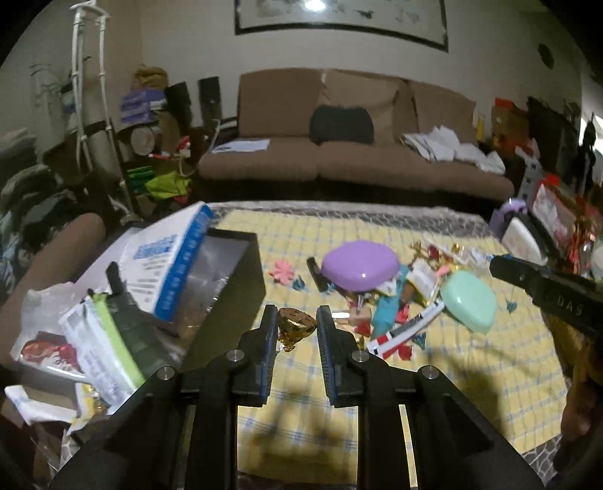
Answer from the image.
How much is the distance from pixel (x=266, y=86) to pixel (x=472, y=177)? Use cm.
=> It comes to 141.2 centimetres.
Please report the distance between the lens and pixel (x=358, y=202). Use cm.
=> It's 108.6 centimetres away.
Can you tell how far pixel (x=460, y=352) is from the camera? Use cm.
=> Close to 25.8 centimetres.
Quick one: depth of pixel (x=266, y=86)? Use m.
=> Approximately 1.306 metres.
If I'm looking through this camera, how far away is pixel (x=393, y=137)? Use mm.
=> 1297 millimetres.
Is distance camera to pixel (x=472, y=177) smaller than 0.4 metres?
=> No.
